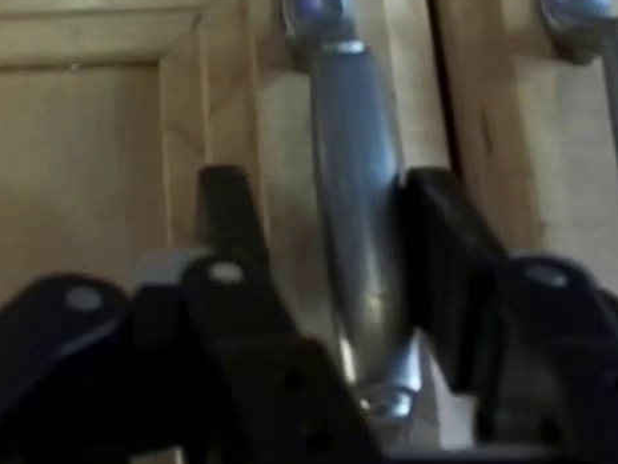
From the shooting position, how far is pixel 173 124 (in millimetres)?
199

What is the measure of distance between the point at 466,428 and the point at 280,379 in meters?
0.079

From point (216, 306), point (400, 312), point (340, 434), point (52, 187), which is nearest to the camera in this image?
point (340, 434)

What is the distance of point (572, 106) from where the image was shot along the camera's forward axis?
204mm

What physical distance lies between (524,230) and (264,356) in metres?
0.104

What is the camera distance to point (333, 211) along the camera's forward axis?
0.564 ft

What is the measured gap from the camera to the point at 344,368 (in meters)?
0.169

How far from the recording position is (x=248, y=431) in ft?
0.301

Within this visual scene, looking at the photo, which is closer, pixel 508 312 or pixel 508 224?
pixel 508 312

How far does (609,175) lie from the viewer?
200 mm

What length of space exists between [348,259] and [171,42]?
0.067m

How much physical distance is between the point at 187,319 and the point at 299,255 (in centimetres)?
6.5

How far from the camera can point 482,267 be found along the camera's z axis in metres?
0.140

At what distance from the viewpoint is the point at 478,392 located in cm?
14.3

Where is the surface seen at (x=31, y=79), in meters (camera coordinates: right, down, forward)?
(-0.059, -0.032, 0.201)

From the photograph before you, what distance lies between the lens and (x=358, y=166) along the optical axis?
0.567 feet

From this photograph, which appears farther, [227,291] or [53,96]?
[53,96]

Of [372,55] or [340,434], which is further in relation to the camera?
[372,55]

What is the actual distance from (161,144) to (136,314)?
0.081m

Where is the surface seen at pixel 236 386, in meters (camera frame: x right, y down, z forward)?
(-0.007, 0.015, 0.098)

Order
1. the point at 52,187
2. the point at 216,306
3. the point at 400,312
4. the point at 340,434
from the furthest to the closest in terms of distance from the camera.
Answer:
the point at 52,187, the point at 400,312, the point at 216,306, the point at 340,434

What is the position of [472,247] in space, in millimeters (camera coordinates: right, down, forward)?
(22, 2, 144)

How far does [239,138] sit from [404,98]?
0.034 m
